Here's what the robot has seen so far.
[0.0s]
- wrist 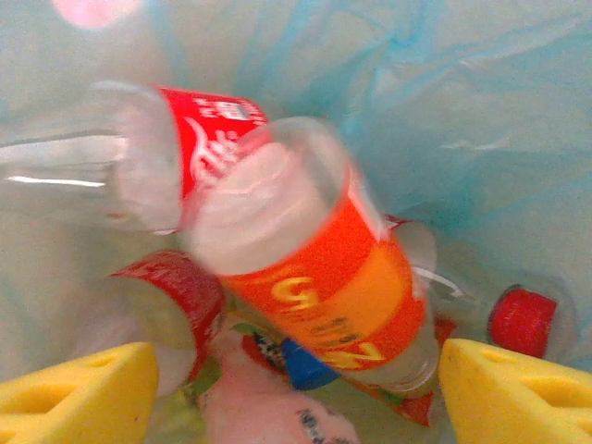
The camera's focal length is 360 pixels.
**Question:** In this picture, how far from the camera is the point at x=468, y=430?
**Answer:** Approx. 7.9 cm

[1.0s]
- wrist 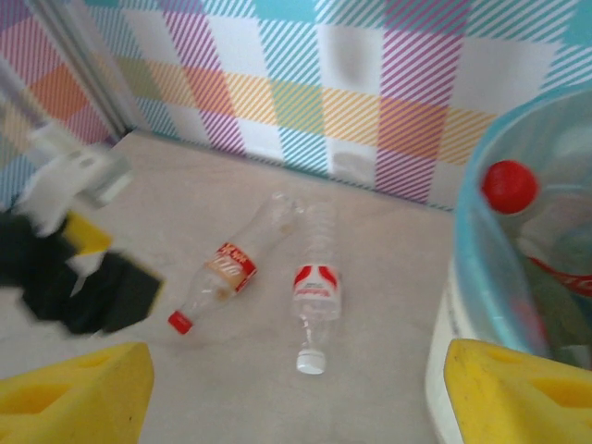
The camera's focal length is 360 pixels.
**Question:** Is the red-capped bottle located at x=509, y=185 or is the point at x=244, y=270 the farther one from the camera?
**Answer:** The point at x=244, y=270

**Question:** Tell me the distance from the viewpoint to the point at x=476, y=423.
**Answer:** Approx. 7.9 cm

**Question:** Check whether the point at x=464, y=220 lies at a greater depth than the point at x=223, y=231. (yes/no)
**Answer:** No

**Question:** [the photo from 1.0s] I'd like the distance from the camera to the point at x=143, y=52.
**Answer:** Approx. 63.9 cm

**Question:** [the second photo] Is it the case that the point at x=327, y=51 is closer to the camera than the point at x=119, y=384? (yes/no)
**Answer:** No

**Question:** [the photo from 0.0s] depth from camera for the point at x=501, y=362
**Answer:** Approx. 7.7 cm

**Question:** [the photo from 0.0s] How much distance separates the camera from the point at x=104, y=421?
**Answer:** Approx. 7.0 cm

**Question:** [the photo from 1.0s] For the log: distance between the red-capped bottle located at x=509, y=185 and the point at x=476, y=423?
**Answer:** Approx. 17.3 cm

